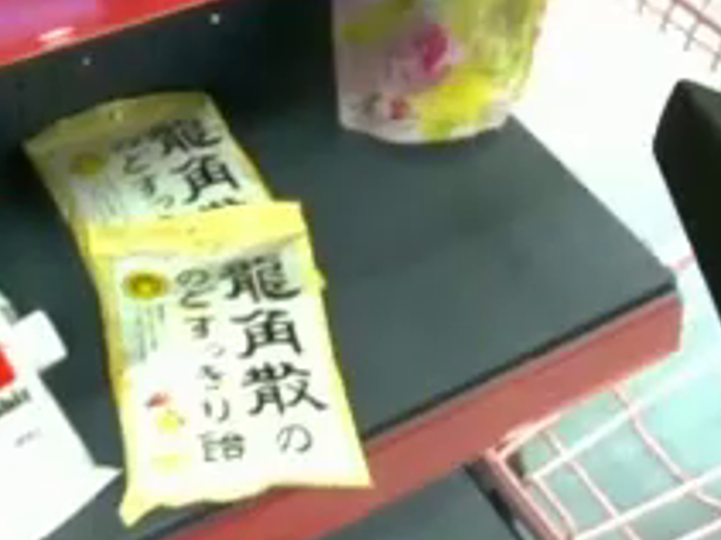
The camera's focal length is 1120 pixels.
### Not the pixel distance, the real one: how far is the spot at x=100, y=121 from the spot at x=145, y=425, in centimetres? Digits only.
22.9

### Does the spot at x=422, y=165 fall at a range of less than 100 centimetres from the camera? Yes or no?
yes

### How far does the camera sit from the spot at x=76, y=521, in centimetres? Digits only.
56.5

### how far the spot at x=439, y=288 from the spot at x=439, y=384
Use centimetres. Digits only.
6.7

